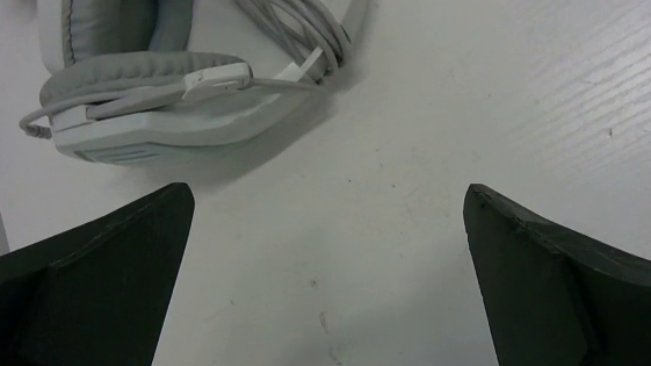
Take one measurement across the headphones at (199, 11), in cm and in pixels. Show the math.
Physical span: about 18.2 cm
Edge pixels: (38, 11), (366, 11)
Apparent span = 366 - 38 = 328 px
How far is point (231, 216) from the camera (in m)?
0.293
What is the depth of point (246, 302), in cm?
28.3
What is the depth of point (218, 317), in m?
0.291
